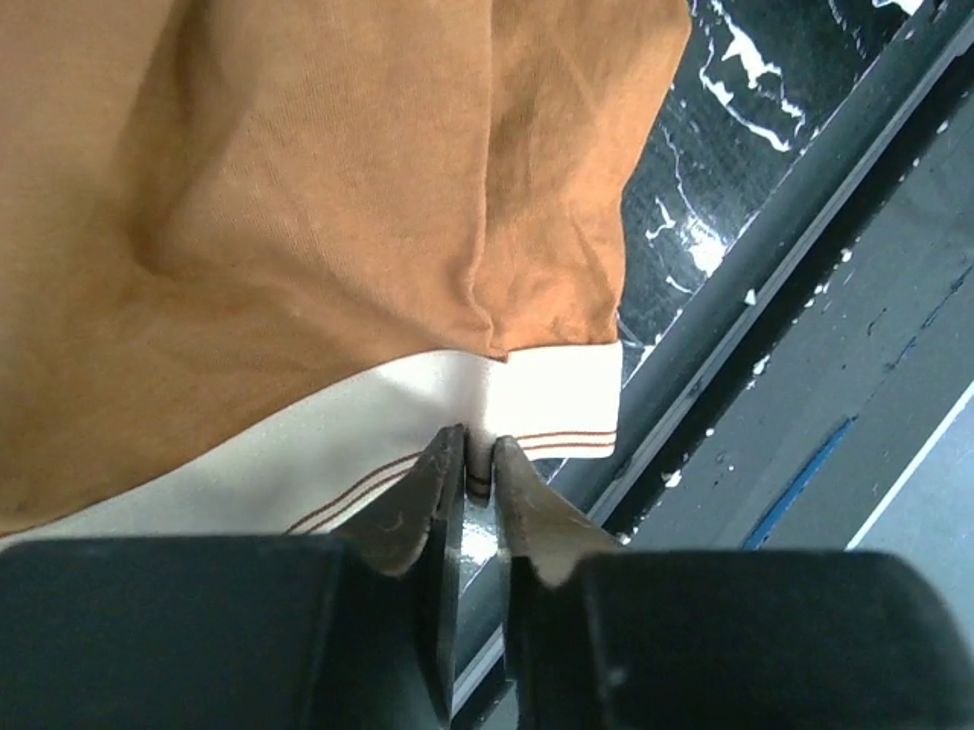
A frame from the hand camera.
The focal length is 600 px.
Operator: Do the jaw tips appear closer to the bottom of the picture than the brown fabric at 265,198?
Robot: Yes.
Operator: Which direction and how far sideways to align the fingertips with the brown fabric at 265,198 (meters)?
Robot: Should be 0.037 m left.
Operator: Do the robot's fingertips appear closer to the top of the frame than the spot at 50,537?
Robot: Yes.
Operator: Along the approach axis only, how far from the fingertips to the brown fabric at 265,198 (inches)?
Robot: I'd say 0.3 in.
